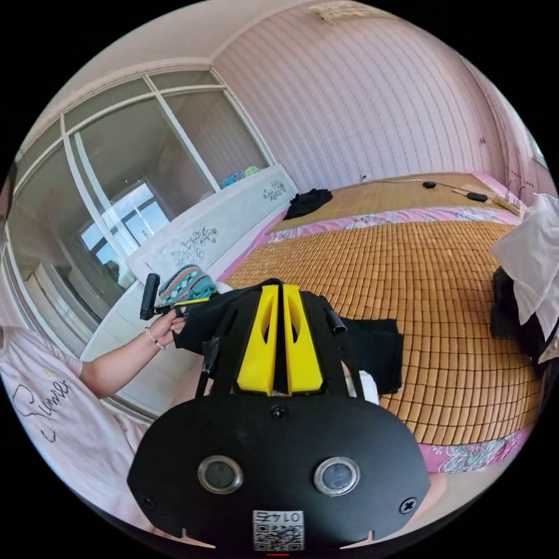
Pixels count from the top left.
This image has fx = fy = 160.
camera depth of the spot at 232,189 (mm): 1612
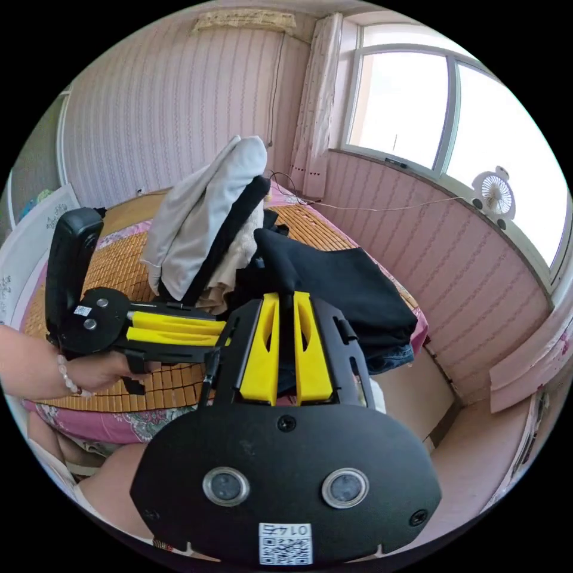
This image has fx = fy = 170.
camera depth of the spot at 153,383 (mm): 362
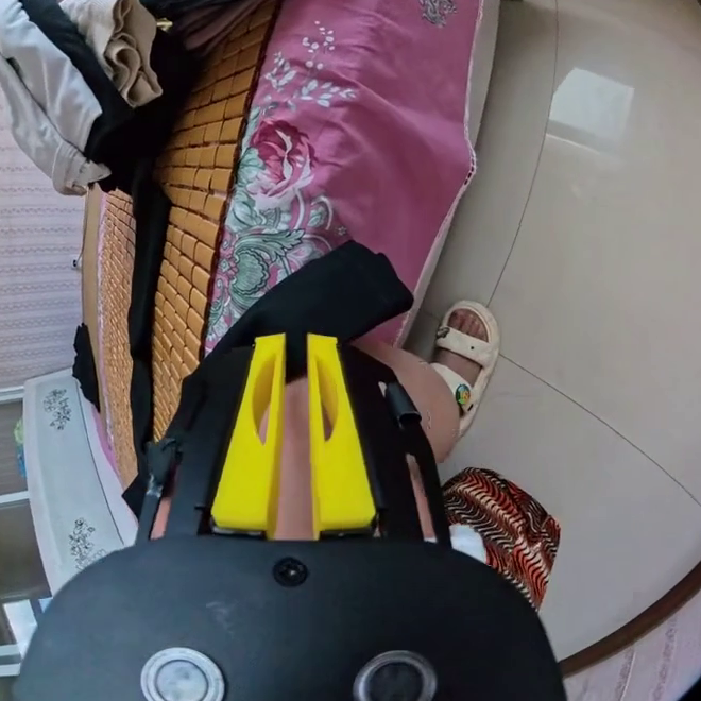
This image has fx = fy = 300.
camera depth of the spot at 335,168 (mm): 255
